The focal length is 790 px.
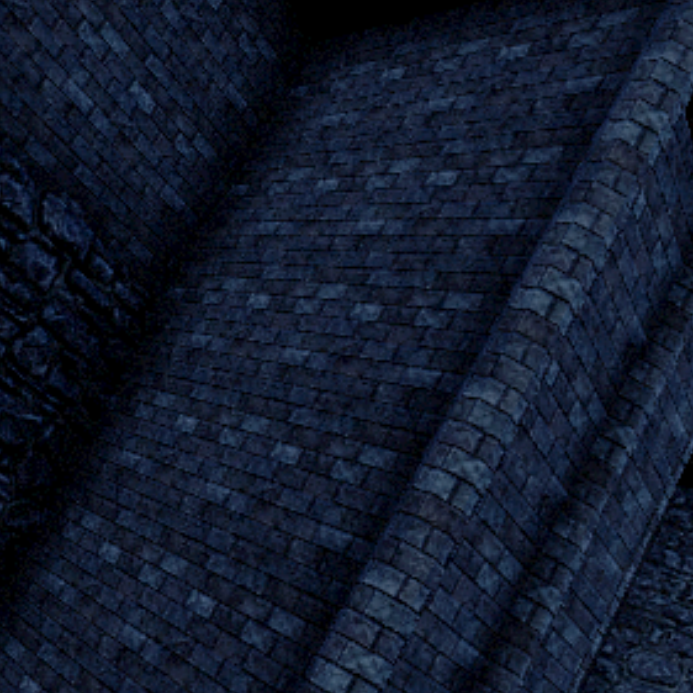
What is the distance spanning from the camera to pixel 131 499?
762 cm

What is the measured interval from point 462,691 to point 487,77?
582 centimetres

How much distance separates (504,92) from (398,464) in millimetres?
3948

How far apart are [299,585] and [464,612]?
4.15 ft

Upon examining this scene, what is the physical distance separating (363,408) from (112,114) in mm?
4645

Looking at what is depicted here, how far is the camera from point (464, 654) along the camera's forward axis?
222 inches

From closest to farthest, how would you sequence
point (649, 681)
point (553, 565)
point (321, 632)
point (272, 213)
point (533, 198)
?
point (321, 632), point (553, 565), point (533, 198), point (272, 213), point (649, 681)

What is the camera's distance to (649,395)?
22.4 feet

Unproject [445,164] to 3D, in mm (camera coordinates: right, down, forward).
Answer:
(871, -1613, 8069)

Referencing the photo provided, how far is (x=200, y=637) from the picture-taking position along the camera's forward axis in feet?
19.9

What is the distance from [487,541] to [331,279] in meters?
3.28

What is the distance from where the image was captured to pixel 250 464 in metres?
7.01

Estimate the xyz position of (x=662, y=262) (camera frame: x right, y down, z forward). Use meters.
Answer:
(2.50, -0.59, 6.97)

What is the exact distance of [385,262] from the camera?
25.2 ft

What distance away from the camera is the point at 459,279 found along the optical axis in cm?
701

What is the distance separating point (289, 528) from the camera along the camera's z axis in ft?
20.7

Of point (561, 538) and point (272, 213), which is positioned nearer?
point (561, 538)

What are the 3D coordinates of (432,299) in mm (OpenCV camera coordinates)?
(697, -335, 7044)

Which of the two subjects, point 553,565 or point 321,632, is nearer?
point 321,632

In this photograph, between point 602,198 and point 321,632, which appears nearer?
point 321,632

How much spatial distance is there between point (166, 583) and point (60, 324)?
10.6 feet

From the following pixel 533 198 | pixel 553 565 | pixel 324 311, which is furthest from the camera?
pixel 324 311

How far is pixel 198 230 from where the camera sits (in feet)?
32.7
